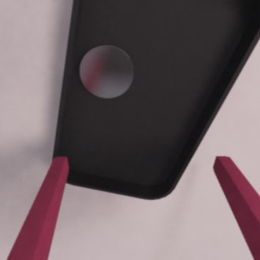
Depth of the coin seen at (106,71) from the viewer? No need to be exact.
4in
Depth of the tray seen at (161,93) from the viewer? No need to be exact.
4in
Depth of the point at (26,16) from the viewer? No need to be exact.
4in
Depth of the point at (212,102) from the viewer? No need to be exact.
4in
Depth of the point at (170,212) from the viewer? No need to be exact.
6in
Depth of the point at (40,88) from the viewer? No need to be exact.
4in
